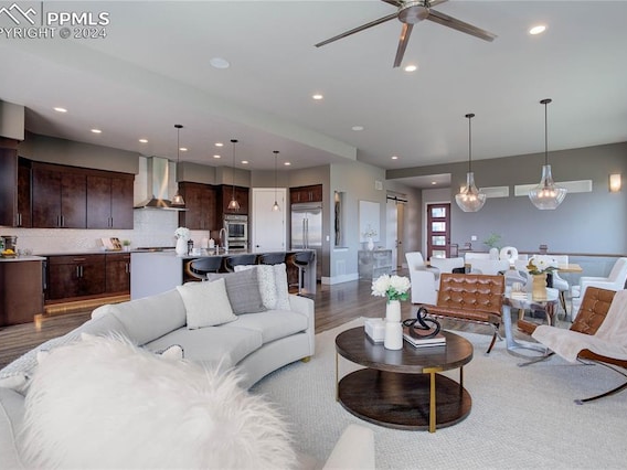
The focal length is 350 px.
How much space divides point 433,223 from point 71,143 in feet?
35.5

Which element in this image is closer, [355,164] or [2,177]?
[2,177]

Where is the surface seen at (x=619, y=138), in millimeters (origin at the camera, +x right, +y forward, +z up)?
(6049, 6723, 1906)

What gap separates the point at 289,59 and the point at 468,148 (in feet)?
17.3

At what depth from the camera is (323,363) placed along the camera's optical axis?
3.27 meters

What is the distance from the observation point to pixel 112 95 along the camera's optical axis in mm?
4201

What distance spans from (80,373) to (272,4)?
118 inches

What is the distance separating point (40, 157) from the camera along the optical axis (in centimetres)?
607

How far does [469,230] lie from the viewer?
8889mm

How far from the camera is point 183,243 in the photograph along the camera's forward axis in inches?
207

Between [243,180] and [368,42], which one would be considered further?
[243,180]

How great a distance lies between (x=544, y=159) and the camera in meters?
7.72

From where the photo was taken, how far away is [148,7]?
2.94 meters

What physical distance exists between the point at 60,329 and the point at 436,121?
20.4 ft

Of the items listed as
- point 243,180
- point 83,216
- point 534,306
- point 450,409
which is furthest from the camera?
point 243,180

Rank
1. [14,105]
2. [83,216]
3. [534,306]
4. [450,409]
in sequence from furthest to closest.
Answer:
[83,216] → [14,105] → [534,306] → [450,409]

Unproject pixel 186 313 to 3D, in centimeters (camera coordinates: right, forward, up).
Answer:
(-103, 288, -64)

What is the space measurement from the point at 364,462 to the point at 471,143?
24.1 feet

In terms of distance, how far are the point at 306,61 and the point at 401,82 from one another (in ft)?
4.09

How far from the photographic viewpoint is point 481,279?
391cm

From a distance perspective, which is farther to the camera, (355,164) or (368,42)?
(355,164)

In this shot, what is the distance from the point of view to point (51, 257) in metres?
5.93

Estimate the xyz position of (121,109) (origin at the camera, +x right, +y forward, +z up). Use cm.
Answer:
(-251, 470, 165)
